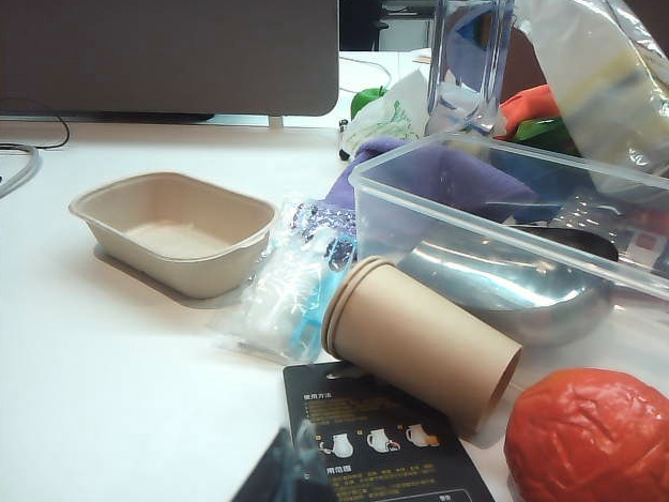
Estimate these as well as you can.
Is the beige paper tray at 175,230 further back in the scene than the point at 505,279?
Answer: Yes
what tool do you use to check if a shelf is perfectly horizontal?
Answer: a spirit level
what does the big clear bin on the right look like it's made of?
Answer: see-through plastic
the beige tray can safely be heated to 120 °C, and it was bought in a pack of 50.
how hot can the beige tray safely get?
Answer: the beige tray can safely be heated to 120 °C.
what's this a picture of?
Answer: a messy white tabletop covered with containers, paper cups, packaging and other odds and ends.
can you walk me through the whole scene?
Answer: it's a cluttered white table with an empty beige tray on the left, some stacked paper cups lying on their side, and a black printed card near the front. on the right there's a clear plastic bin with a shiny metal object by it, plus a wrinkly red-orange round thing in the corner. behind them are a dark panel that looks like a monitor, a purple cloth, and some plastic bags.
